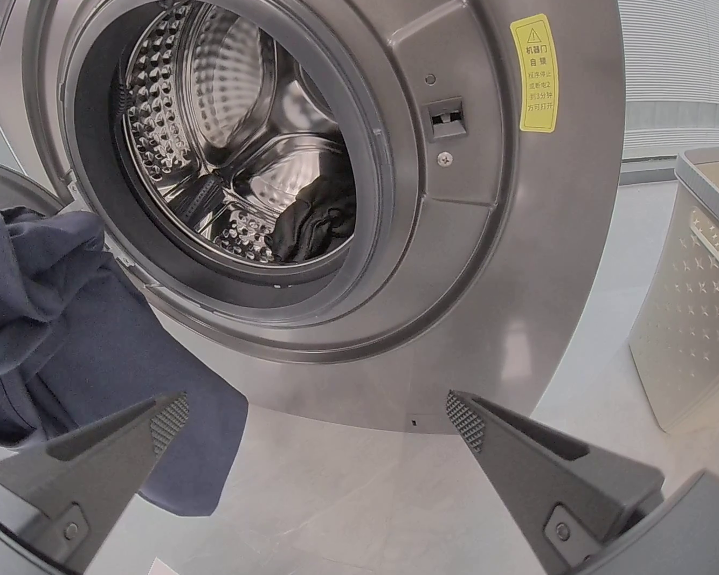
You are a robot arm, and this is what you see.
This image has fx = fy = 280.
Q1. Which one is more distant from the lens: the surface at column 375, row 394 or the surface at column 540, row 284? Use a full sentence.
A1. Checking the surface at column 375, row 394 against the surface at column 540, row 284, the farther from the camera turns out to be the surface at column 375, row 394.

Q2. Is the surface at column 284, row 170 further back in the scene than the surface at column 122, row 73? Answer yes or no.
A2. Yes

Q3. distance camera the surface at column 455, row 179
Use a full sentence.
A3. In this image, the depth of the surface at column 455, row 179 is roughly 0.148 meters.

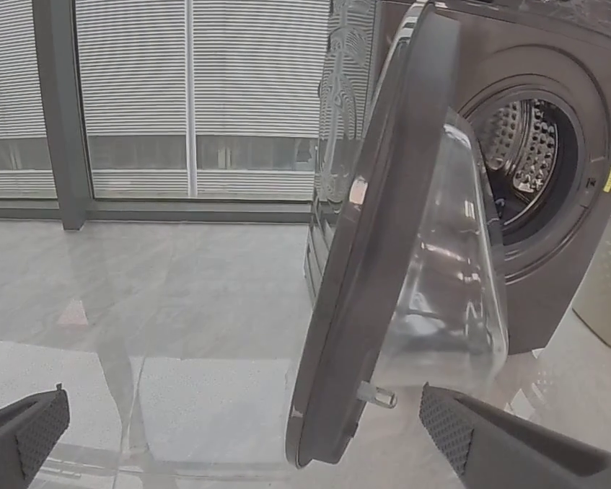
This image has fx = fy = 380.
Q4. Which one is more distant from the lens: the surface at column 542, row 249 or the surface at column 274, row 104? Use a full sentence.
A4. Checking the surface at column 542, row 249 against the surface at column 274, row 104, the farther from the camera turns out to be the surface at column 274, row 104.

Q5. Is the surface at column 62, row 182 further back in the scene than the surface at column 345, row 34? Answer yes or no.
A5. Yes

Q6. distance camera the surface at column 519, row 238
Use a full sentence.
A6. In this image, the depth of the surface at column 519, row 238 is roughly 0.715 meters.

